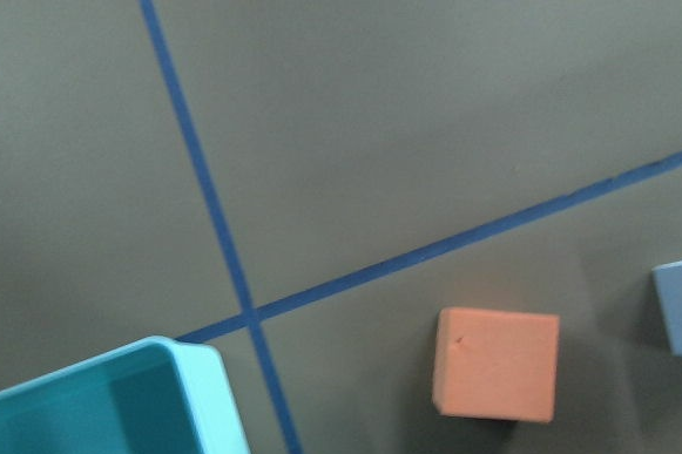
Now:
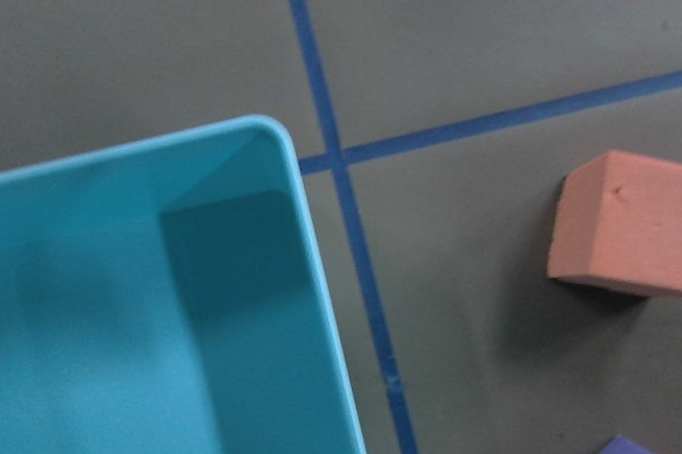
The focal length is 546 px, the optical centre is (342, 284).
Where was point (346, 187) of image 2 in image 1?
[260, 340]
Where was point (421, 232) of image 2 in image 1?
[325, 372]
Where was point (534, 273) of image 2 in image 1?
[424, 397]
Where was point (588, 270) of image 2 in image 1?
[442, 409]
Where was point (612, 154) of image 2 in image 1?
[452, 311]
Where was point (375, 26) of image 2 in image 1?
[271, 208]
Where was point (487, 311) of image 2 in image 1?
[387, 434]
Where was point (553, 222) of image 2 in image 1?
[434, 353]
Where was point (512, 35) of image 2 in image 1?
[383, 203]
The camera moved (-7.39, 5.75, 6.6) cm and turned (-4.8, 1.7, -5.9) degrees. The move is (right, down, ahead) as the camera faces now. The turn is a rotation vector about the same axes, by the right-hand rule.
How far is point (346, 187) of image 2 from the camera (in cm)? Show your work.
Same point in image 1: (260, 340)
Lens distortion: small
With the camera's turn undone = (260, 340) rotated by (4.8, -1.7, 5.9) degrees = (241, 285)
Disparity in x = 241 - 346 = -105 px
Pixels from centre = 241 - 342 = -101 px
Depth = (focal length * move right - pixels from centre * move ahead) / disparity = (546 * (-7.39) - (-101) * 6.6) / (-105) = (-4034.94 - (-666.6)) / (-105) = -3368.34 / (-105) = 32.1 cm
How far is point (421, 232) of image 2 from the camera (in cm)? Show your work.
Same point in image 1: (325, 372)
Lens distortion: small
With the camera's turn undone = (325, 372) rotated by (4.8, -1.7, 5.9) degrees = (302, 323)
Disparity in x = 302 - 421 = -119 px
Pixels from centre = 302 - 342 = -40 px
Depth = (focal length * move right - pixels from centre * move ahead) / disparity = (546 * (-7.39) - (-40) * 6.6) / (-119) = (-4034.94 - (-264)) / (-119) = -3770.94 / (-119) = 31.7 cm
